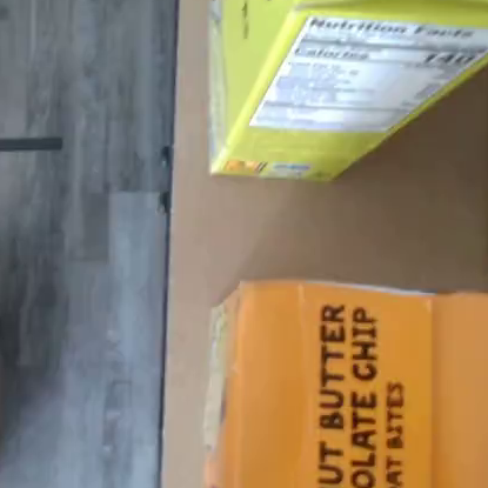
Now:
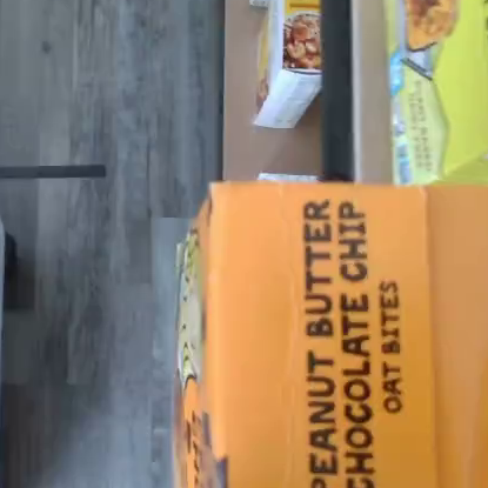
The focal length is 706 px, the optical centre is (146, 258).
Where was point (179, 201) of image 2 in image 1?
[138, 174]
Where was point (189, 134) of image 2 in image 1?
[151, 106]
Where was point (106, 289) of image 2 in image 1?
[61, 268]
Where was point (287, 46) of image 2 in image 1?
hidden
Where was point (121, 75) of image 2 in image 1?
[80, 43]
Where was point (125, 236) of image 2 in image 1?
[81, 213]
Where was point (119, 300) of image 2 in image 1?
[74, 279]
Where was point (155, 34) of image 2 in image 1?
out of view
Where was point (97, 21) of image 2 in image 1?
out of view
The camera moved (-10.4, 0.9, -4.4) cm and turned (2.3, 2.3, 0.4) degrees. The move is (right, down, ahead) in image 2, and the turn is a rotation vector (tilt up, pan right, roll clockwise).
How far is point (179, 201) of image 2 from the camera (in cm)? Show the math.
Same point in image 1: (138, 174)
Lens distortion: small
With the camera's turn undone = (138, 174) rotated by (-2.3, -2.3, -0.4) degrees = (109, 203)
Shift in x = 109 − 179 = -70 px
Pixels from centre = 109 − 146 = -37 px
Depth = (focal length × move right − pixels from centre × move ahead) ÷ shift = (706 × (-10.4) − (-37) × (-4.4)) ÷ (-70) = (-7342.4 − 162.8) ÷ (-70) = -7505.2 ÷ (-70) = 107.2 cm
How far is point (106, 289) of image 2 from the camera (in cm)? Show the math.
Same point in image 1: (61, 268)
Lens distortion: small
With the camera's turn undone = (61, 268) rotated by (-2.3, -2.3, -0.4) degrees = (32, 297)
Shift in x = 32 − 106 = -74 px
Pixels from centre = 32 − 146 = -114 px
Depth = (focal length × move right − pixels from centre × move ahead) ÷ shift = (706 × (-10.4) − (-114) × (-4.4)) ÷ (-74) = (-7342.4 − 501.6) ÷ (-74) = -7844 ÷ (-74) = 106.0 cm
